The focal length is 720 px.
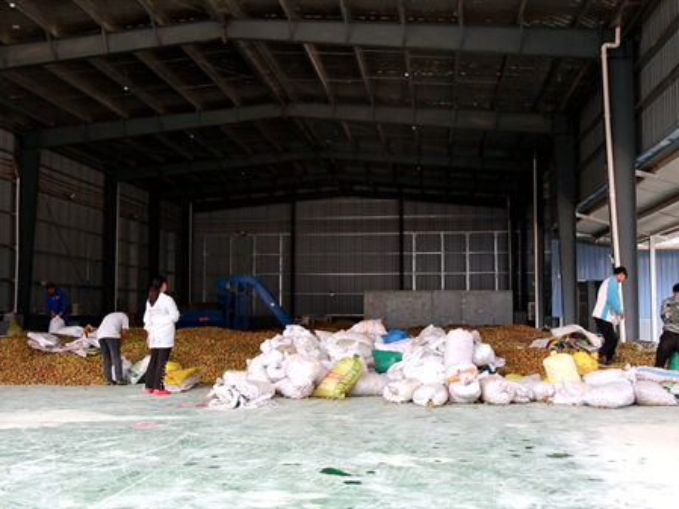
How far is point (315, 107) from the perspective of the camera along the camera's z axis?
22.8m

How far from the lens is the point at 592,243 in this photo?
102 ft

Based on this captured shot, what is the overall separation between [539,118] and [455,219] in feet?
48.8

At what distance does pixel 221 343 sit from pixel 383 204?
22748 mm

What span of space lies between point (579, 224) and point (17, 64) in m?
20.8

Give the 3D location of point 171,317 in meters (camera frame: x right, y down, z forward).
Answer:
(-2.19, 0.83, 9.36)

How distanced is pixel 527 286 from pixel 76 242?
64.1 feet

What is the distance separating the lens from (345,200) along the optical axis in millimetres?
37083

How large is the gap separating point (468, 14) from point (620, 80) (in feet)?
11.6

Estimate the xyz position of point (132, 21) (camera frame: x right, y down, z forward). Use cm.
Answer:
(-484, -543, 1674)

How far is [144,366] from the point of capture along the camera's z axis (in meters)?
10.9

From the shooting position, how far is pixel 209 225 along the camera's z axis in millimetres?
37926

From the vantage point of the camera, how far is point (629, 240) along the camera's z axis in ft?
48.0

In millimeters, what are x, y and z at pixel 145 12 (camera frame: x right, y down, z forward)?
(-4417, -5520, 16374)

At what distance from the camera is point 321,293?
3643 cm

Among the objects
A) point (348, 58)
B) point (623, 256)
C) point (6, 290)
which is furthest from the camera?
point (6, 290)

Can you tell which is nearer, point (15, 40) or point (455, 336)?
point (455, 336)

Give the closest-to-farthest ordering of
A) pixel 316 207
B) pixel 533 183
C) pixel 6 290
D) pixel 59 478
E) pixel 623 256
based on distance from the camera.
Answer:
1. pixel 59 478
2. pixel 623 256
3. pixel 6 290
4. pixel 533 183
5. pixel 316 207

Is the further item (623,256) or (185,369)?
(623,256)

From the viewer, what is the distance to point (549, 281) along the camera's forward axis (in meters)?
32.1

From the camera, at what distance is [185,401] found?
29.5 feet

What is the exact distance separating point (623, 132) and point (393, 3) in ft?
18.0
